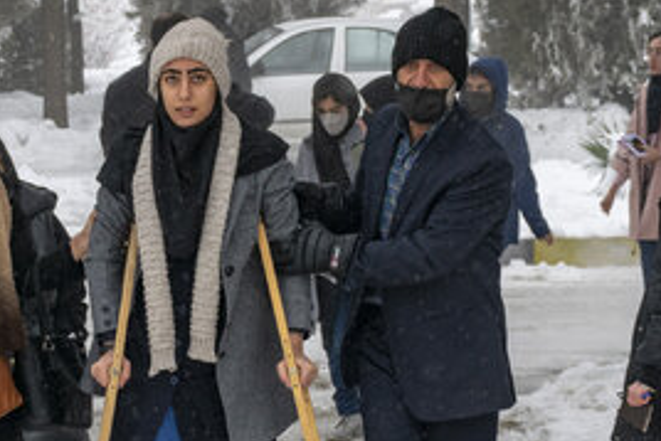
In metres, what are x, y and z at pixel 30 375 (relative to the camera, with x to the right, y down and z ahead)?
(-0.82, 0.42, 5.68)

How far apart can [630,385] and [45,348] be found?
73.8 inches

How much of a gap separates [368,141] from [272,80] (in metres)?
18.0

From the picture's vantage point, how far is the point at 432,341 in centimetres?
554

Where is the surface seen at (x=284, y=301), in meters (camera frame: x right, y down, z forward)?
(-0.12, 0.22, 5.59)

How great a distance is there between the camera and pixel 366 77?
2406 centimetres

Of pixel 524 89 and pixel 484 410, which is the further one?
pixel 524 89

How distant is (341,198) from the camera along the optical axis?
5.86 m

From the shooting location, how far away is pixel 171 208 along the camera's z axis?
17.8 feet

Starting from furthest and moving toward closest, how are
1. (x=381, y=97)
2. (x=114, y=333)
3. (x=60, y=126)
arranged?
(x=60, y=126), (x=381, y=97), (x=114, y=333)

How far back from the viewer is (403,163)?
5.70 meters

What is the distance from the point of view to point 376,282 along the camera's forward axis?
5.50 meters

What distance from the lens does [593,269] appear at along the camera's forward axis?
1740cm

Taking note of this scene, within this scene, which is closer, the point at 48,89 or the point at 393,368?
the point at 393,368

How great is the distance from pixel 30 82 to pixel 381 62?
32.5 ft

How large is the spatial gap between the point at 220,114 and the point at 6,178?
70 centimetres

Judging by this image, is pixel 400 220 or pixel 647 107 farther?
pixel 647 107

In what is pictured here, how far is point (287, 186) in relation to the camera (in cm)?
558

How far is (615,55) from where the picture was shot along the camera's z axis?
2818 cm

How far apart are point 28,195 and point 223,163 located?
68 centimetres

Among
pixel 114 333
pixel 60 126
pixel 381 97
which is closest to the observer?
pixel 114 333

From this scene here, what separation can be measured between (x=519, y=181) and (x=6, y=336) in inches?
222

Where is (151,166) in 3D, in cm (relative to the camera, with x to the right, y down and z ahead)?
(-47, -14, 545)
